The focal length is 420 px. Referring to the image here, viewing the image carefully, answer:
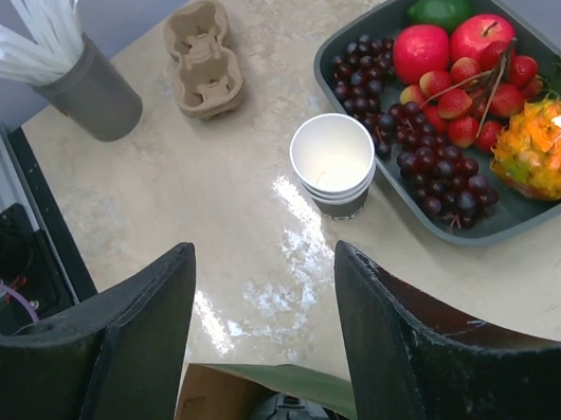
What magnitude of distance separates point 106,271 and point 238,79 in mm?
339

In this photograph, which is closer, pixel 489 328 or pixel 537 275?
pixel 489 328

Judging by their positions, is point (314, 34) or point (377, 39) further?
point (314, 34)

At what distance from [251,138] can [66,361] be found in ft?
1.924

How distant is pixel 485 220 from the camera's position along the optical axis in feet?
1.638

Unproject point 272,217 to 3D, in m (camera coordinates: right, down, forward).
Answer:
(-0.011, 0.010, 0.574)

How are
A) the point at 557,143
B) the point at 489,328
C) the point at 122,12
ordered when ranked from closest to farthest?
the point at 489,328
the point at 557,143
the point at 122,12

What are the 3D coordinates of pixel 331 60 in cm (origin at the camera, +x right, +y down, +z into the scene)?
(7.2, -21.1, 58.6)

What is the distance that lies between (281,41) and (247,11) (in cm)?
10.3

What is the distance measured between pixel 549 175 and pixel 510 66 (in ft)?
0.501

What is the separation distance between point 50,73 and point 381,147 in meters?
0.453

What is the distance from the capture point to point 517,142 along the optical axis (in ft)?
1.456

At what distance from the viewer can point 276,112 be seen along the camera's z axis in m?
0.631

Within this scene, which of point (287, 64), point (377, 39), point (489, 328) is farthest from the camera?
point (287, 64)

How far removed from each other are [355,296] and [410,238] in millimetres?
433

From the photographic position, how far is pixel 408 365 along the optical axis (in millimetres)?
72

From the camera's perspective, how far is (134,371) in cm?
8.2

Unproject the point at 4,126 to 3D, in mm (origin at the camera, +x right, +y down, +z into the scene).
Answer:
(-529, -160, 770)

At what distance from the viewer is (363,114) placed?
553 mm

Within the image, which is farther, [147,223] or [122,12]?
[122,12]

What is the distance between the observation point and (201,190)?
61.3cm

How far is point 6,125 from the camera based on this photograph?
77.2cm

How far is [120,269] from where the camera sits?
0.598m
